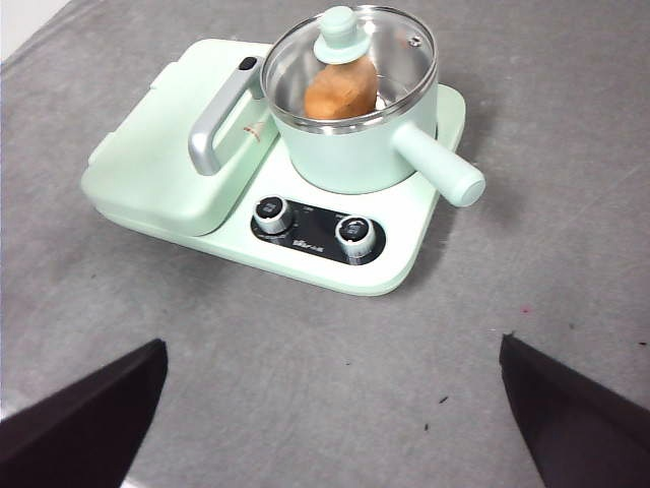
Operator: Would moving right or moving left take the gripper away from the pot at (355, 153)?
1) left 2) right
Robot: 1) left
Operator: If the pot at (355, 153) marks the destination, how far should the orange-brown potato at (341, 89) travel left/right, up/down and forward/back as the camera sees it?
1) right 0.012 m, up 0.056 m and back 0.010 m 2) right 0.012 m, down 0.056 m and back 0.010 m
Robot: 2) right 0.012 m, down 0.056 m and back 0.010 m
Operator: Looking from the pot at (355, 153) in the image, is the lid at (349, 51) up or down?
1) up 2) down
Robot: 1) up
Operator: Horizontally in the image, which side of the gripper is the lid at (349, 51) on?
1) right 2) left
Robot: 1) right
